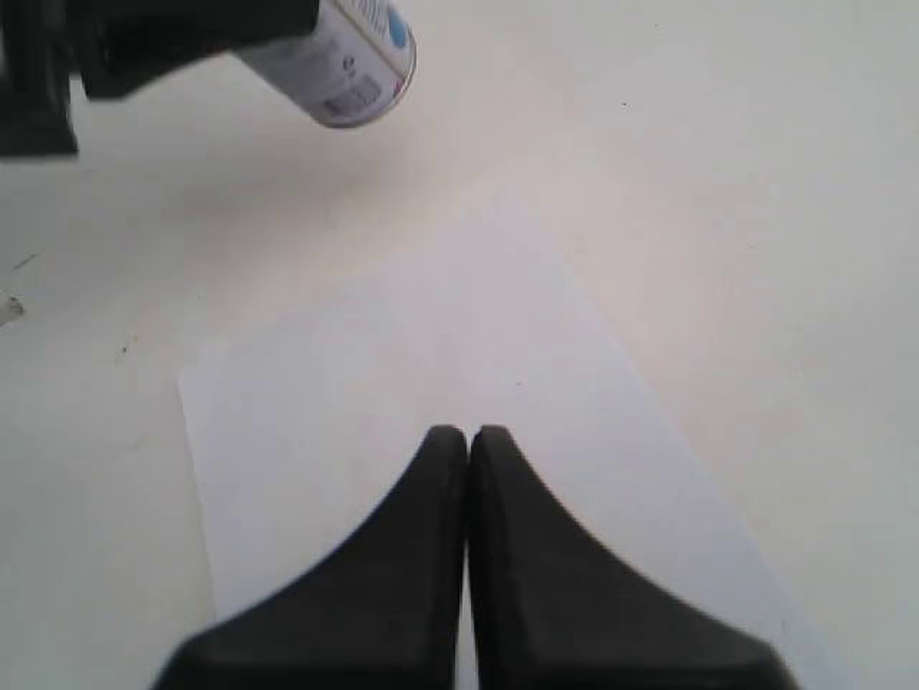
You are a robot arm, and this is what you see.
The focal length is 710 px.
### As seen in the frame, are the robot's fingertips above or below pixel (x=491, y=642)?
Above

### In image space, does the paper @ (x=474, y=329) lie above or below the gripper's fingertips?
Above

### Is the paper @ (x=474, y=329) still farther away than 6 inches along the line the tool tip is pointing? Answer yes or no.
Yes

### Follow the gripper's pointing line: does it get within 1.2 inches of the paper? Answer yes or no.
No

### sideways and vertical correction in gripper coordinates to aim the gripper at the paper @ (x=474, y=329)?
Right by 0.4 inches; down by 2.3 inches

